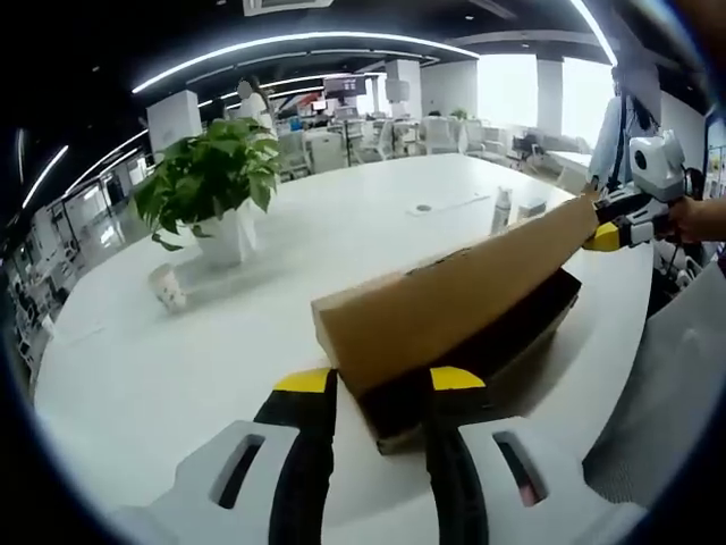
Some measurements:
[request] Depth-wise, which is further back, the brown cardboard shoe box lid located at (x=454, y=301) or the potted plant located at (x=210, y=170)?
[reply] the potted plant
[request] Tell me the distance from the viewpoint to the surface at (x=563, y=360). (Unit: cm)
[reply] 22.7 centimeters
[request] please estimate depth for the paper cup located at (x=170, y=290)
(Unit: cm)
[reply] 33.0 centimeters
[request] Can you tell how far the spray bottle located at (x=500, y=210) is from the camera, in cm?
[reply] 41.7 centimeters
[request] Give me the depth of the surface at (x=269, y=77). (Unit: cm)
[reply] 442.5 centimeters
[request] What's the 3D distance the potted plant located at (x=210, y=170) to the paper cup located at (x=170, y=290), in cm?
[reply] 23.3 centimeters
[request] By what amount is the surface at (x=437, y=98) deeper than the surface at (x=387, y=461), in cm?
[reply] 514.5 centimeters
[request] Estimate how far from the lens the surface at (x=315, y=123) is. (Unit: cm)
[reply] 492.8 centimeters
